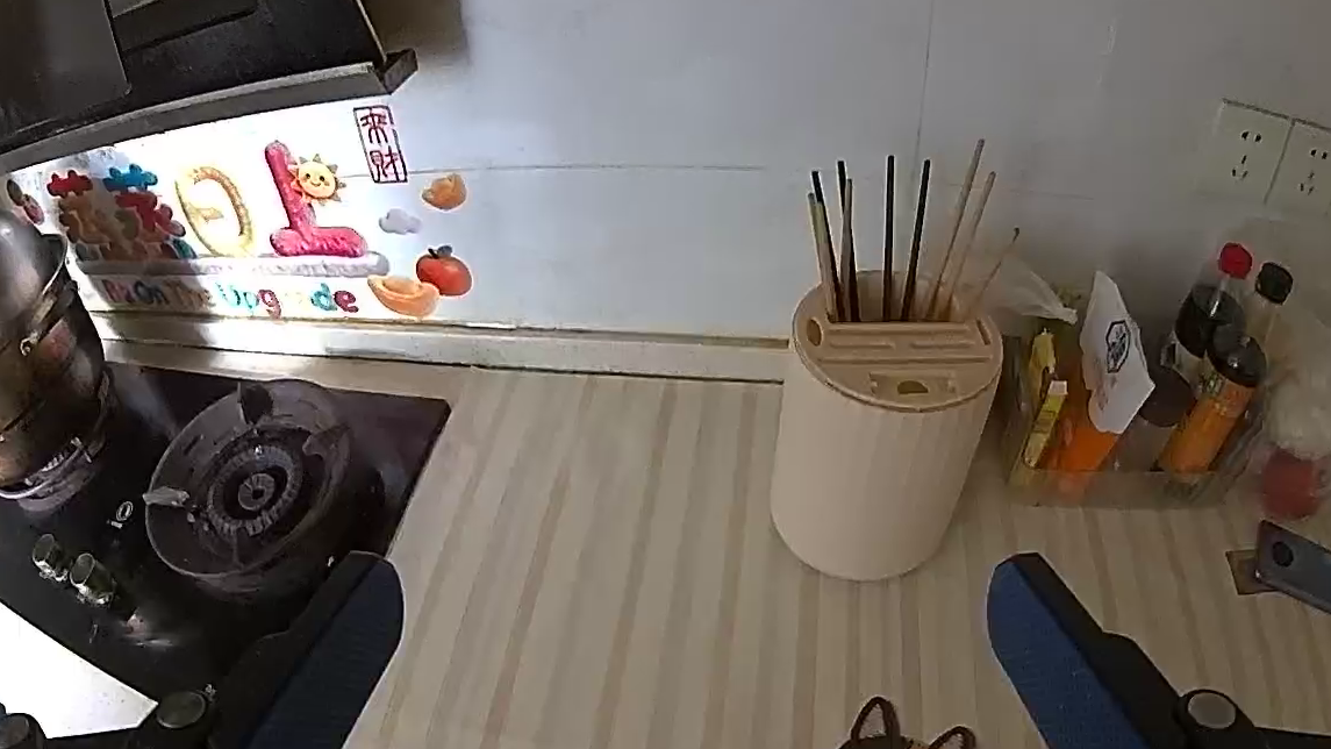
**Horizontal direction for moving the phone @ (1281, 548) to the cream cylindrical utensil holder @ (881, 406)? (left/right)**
left

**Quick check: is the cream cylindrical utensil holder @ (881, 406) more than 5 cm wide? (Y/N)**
Y

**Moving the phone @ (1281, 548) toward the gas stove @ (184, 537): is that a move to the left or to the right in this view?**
left

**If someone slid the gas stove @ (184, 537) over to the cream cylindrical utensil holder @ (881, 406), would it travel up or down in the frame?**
up

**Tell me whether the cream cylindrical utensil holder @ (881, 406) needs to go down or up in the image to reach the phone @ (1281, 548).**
down

